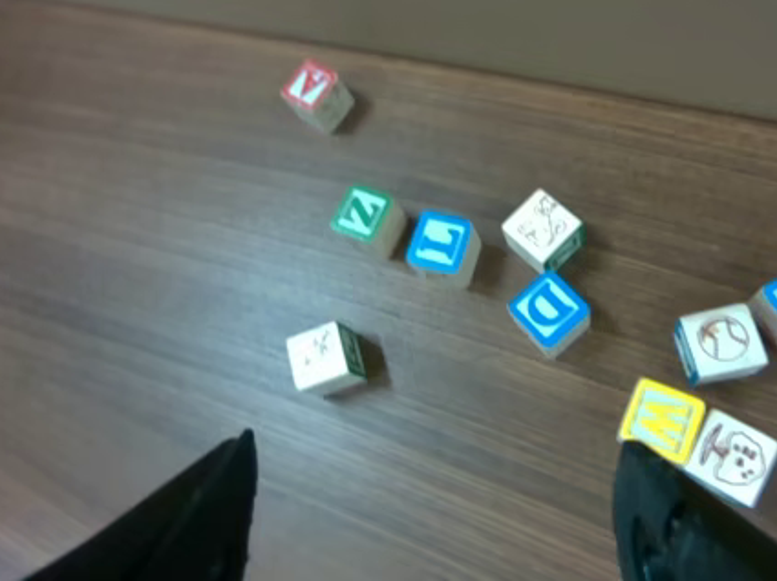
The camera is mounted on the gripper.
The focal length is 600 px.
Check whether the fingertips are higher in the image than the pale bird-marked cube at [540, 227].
no
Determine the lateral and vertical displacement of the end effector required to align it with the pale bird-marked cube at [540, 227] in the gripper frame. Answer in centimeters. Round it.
5 cm to the right and 5 cm down
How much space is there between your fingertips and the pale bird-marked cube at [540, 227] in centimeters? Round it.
22 cm
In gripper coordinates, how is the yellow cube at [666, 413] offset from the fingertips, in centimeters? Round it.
10 cm to the right, 10 cm down and 14 cm forward
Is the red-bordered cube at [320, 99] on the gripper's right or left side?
left
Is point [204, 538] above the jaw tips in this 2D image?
no
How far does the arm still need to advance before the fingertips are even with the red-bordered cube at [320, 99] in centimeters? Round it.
31 cm
